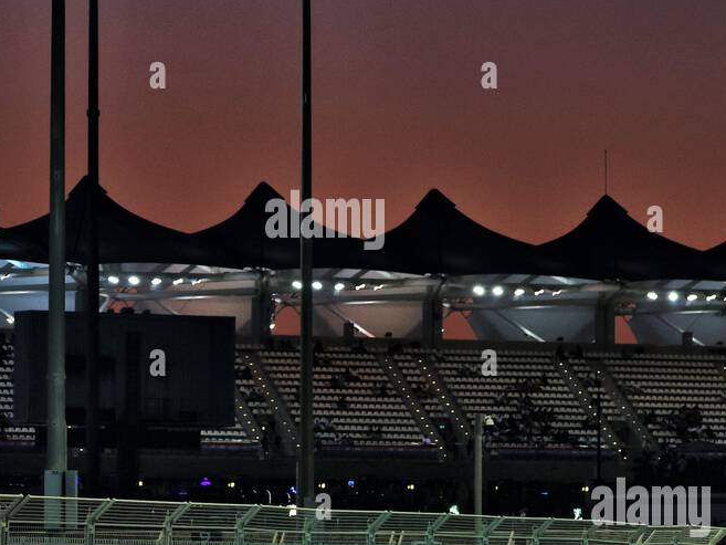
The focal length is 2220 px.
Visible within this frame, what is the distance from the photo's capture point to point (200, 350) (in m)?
44.7

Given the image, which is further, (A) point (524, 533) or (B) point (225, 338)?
(B) point (225, 338)

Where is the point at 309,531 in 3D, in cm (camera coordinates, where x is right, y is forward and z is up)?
(-71, 2948, -344)

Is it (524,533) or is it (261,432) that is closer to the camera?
(524,533)

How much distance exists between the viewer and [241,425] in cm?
7788

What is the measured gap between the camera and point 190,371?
4435cm

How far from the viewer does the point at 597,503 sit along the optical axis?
2508 inches

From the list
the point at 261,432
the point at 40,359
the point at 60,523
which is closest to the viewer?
the point at 60,523

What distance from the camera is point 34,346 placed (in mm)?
40029

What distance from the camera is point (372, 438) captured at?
3072 inches

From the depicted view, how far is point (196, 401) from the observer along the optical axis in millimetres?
44169

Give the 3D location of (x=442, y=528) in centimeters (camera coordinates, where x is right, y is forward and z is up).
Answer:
(115, 3212, -371)

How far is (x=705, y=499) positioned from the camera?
211 ft

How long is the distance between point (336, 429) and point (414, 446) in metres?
2.89

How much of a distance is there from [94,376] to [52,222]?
4160mm

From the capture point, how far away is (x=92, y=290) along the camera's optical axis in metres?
37.7

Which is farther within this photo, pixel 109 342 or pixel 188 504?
pixel 109 342

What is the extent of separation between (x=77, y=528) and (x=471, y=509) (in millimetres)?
43077

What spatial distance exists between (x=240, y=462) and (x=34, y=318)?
32.6 metres

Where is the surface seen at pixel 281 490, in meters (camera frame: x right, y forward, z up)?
(-2.65, 71.84, -7.06)

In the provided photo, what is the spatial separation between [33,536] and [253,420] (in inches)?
2044

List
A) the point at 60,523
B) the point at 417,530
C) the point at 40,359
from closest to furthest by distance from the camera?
the point at 60,523, the point at 417,530, the point at 40,359

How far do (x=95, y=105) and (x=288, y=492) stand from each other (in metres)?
31.4
